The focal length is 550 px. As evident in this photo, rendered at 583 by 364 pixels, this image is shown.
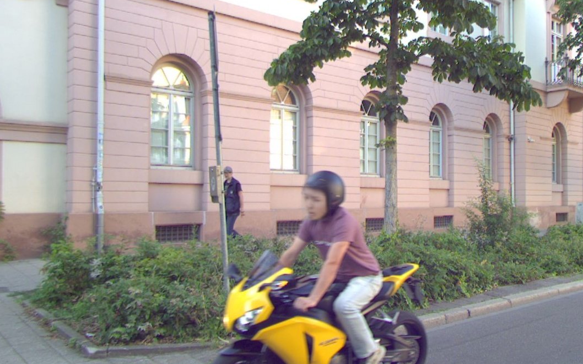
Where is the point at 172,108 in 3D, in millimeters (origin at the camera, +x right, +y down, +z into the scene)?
(-2630, -1599, 12593)

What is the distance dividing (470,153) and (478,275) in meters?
10.6

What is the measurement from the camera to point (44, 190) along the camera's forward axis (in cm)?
1099

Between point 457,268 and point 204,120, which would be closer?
point 457,268

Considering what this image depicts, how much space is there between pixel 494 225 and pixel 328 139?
490 centimetres

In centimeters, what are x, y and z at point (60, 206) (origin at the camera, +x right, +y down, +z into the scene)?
(-447, 45, 1115)

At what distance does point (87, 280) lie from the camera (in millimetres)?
7648

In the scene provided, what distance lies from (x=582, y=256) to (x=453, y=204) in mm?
7671

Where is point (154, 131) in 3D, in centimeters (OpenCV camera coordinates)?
(-300, -106, 1241)

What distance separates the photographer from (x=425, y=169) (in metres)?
17.1

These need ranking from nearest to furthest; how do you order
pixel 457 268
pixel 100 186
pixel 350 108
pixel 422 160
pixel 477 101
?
1. pixel 457 268
2. pixel 100 186
3. pixel 350 108
4. pixel 422 160
5. pixel 477 101

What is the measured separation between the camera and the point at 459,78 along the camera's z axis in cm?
892

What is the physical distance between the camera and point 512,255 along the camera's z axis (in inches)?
409

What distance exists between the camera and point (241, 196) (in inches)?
464

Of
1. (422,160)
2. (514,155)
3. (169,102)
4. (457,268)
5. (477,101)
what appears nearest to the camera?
(457,268)

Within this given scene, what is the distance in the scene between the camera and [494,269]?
9487 millimetres

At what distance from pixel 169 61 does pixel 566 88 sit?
15.3 m

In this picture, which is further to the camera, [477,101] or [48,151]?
[477,101]

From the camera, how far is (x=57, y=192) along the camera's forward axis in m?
11.1

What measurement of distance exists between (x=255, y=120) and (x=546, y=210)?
1300 centimetres

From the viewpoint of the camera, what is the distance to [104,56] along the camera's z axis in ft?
37.0

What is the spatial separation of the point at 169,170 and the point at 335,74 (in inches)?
211

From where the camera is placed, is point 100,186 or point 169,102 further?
point 169,102
